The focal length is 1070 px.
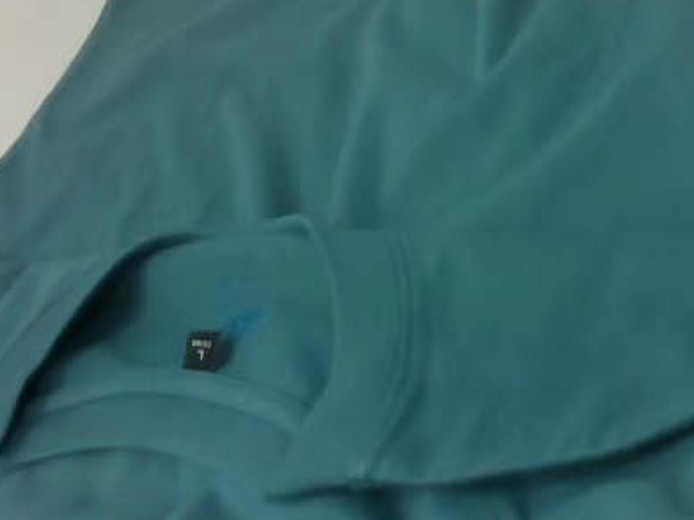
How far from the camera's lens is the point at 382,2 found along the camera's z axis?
0.50 m

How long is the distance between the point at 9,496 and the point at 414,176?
18.6 centimetres

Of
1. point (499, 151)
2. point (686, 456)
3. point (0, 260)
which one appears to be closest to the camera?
point (686, 456)

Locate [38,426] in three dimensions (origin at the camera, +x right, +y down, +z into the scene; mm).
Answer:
(-116, 63, 420)

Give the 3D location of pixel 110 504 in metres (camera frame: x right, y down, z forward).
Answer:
(-0.078, 0.081, 0.368)

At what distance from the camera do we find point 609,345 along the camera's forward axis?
0.956 feet

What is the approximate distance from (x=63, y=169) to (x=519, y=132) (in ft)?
0.89

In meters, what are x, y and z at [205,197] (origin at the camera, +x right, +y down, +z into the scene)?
(-0.060, -0.027, 0.465)

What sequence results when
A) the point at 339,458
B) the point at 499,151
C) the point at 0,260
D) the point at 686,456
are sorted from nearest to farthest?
the point at 686,456, the point at 339,458, the point at 499,151, the point at 0,260

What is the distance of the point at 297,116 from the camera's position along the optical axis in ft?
1.54

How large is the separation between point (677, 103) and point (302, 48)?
213 mm

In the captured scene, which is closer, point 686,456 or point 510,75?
point 686,456

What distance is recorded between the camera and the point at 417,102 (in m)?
0.43

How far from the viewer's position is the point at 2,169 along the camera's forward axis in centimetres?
59.6

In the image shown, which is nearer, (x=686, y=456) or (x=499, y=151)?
(x=686, y=456)

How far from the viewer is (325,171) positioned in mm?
430

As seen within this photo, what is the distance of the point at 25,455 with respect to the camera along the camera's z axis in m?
0.41

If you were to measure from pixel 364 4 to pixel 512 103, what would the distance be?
0.454 ft

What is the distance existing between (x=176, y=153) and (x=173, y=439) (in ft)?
0.58

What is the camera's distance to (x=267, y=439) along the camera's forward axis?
34.1 cm

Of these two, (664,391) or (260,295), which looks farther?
(260,295)

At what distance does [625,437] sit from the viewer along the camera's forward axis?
0.862 feet

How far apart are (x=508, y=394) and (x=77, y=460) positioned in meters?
0.17
